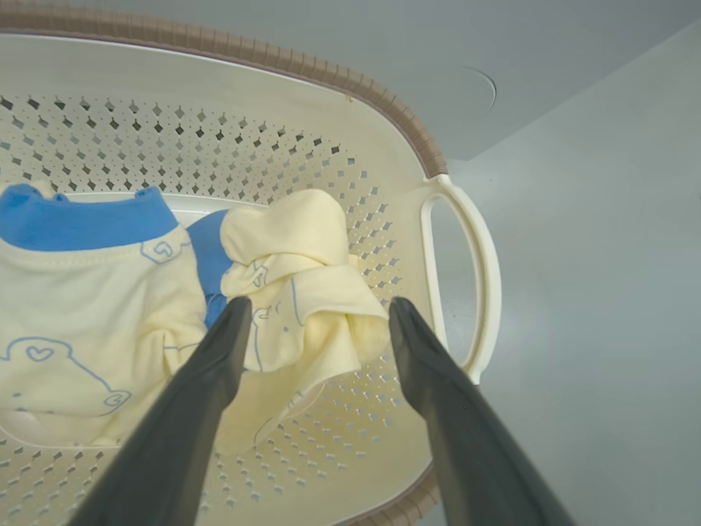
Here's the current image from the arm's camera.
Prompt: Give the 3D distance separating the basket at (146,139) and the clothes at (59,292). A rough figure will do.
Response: ~11 centimeters

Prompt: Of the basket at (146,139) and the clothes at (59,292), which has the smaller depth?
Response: the clothes

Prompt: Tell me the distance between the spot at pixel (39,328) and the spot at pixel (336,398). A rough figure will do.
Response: ~17 centimeters

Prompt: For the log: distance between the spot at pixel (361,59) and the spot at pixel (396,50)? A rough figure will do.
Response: ~2 centimeters

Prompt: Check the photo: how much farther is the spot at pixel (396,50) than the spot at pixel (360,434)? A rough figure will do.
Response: ~3 centimeters

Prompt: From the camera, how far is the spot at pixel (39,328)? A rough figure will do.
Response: ~15 centimeters

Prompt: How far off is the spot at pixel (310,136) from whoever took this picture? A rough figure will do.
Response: ~22 centimeters

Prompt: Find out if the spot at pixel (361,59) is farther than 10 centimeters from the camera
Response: yes

